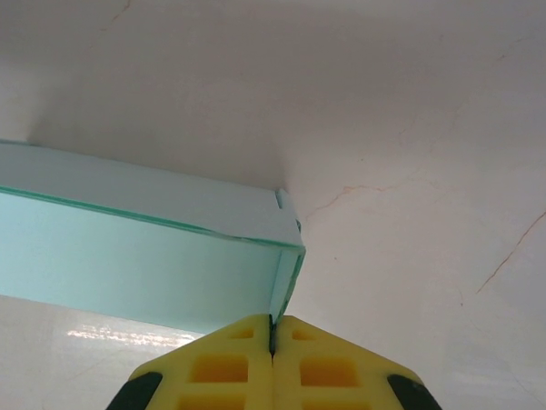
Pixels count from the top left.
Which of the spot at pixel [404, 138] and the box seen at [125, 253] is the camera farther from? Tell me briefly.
the spot at pixel [404, 138]

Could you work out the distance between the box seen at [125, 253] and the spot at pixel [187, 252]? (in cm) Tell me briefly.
Estimated: 2 cm.

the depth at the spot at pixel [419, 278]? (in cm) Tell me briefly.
The spot at pixel [419, 278] sits about 22 cm away.

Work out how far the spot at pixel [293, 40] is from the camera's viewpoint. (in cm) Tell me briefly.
20 cm, roughly.

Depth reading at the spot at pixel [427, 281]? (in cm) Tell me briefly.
About 22 cm.

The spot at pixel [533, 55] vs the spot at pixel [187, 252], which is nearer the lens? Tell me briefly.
Closer: the spot at pixel [187, 252]

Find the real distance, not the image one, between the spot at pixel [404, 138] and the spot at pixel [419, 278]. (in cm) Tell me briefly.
Around 8 cm.

